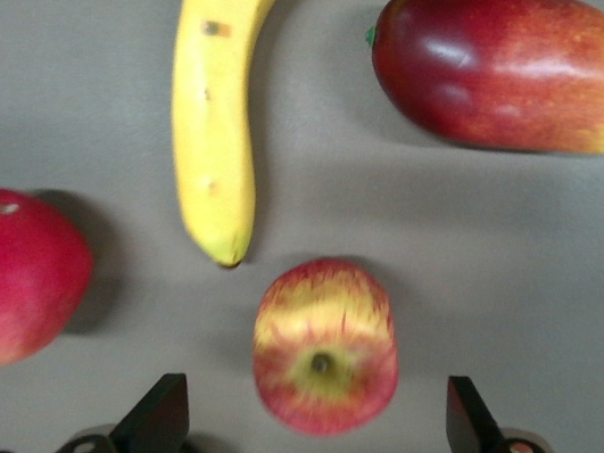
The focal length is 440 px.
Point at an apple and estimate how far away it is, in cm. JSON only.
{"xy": [323, 342], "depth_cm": 17.6}
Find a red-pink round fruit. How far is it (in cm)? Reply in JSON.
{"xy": [23, 273], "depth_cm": 18.1}
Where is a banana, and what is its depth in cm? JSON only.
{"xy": [214, 104], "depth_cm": 18.7}
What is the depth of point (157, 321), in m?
0.242
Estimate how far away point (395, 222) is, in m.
0.232
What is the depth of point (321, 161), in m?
0.226
